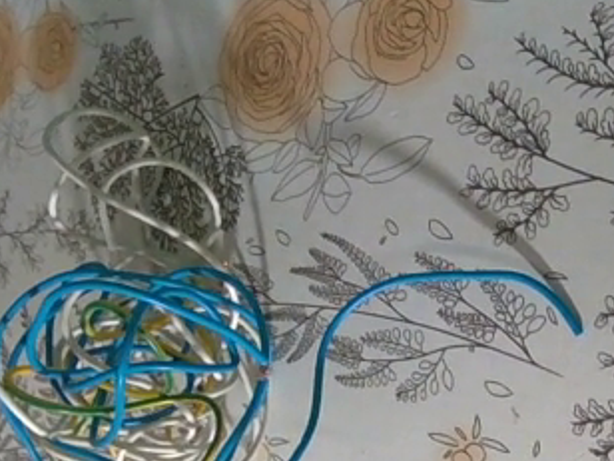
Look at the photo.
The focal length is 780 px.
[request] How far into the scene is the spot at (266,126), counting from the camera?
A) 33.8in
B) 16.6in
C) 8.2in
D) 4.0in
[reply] C)
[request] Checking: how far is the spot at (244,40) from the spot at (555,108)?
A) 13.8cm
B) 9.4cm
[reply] B)
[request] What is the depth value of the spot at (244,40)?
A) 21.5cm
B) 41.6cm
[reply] A)
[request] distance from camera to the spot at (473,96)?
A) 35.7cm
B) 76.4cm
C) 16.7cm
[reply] C)
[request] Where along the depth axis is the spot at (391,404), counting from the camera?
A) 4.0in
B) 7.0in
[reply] B)
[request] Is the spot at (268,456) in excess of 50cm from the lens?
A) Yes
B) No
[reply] B)
